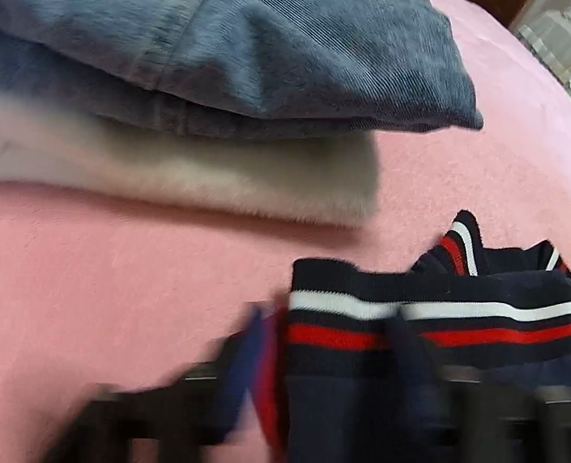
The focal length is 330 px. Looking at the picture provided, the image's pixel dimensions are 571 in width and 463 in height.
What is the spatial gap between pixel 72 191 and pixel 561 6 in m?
3.064

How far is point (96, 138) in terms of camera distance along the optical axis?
0.121m

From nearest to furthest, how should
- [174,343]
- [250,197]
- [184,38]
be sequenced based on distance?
[184,38]
[174,343]
[250,197]

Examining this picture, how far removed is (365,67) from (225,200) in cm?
7.8

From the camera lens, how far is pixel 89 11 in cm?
7.7

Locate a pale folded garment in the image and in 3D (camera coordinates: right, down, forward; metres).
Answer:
(177, 172), at (-0.046, -0.025, 0.132)

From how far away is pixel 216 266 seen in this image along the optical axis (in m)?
0.140

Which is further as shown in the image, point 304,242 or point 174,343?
point 304,242

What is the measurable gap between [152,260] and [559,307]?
0.211 meters

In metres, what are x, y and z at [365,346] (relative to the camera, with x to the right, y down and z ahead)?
(0.028, 0.042, 0.110)

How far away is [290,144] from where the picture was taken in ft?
0.441

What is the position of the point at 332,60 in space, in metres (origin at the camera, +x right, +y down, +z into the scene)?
(0.015, -0.059, 0.100)

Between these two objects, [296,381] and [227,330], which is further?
[227,330]

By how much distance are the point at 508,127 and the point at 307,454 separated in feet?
1.259

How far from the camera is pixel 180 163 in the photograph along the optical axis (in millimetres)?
131

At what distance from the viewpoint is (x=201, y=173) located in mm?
133

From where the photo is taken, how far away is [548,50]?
1067 millimetres

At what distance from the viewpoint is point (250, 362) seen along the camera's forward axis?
3.60 inches
